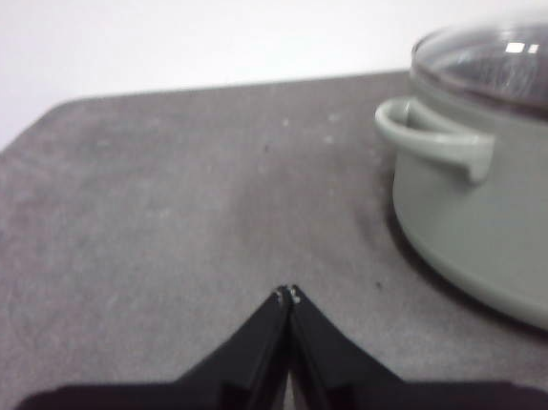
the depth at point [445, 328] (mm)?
261 mm

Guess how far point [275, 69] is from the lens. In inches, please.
29.5 in

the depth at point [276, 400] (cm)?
10.6 cm

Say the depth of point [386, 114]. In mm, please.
251 mm

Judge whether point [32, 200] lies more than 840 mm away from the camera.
no

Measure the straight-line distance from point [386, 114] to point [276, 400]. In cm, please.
18.8 cm

